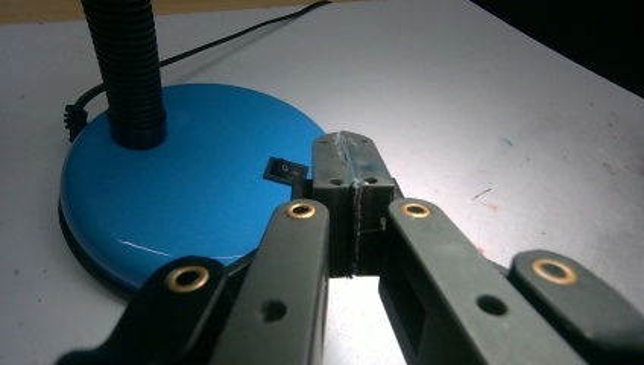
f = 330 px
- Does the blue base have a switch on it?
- Yes, a small black one.
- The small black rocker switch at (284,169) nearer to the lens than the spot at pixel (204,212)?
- No
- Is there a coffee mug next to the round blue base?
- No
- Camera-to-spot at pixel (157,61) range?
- About 0.139m
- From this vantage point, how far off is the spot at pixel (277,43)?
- About 0.307m
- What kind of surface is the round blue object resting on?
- It rests on a pale grey tabletop with a few small marks on it.
